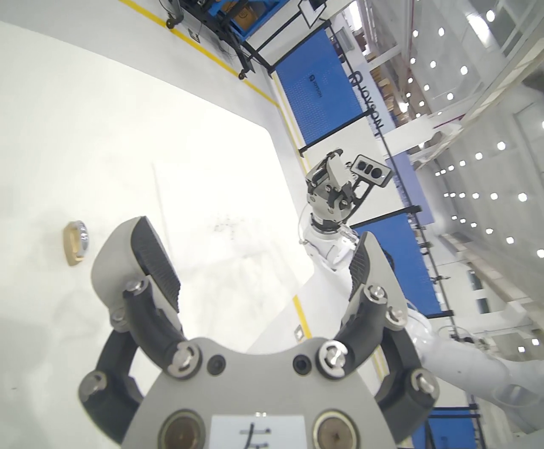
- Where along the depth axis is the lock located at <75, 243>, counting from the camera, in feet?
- about 0.7 ft
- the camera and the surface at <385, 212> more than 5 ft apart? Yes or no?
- yes
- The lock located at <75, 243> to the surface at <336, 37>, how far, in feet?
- about 12.6 ft
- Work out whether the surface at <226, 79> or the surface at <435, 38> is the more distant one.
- the surface at <435, 38>
